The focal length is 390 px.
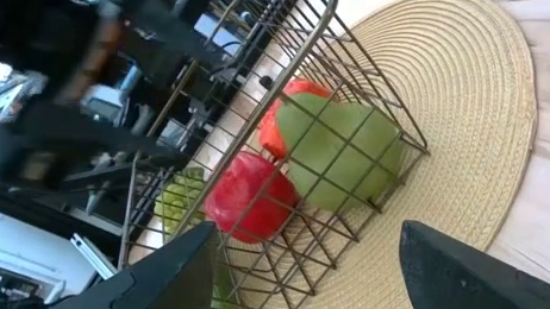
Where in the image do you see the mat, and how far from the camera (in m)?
[305,301], 0.285 m

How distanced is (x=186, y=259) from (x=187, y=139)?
717mm

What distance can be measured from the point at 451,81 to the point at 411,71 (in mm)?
51

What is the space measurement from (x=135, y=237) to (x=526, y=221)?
778 mm

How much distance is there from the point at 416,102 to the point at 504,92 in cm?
7.1

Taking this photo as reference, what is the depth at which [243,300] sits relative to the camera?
13.73 inches

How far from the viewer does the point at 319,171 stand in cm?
25.5

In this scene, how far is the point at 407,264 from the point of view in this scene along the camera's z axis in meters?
0.100

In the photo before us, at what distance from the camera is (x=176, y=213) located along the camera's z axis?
20.89 inches

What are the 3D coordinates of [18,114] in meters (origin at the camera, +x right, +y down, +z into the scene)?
(-0.144, -0.022, 0.217)

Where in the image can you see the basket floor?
(306,237)

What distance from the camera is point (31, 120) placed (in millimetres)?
217

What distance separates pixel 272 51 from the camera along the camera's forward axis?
681mm

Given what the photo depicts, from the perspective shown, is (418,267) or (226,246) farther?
(226,246)

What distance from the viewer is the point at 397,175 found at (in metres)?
0.265

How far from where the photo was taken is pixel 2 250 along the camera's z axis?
3.691 meters

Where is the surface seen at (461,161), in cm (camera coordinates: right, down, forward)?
(11.5, 0.4, 23.8)

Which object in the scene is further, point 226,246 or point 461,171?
point 226,246

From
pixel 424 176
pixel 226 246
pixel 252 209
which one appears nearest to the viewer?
pixel 424 176
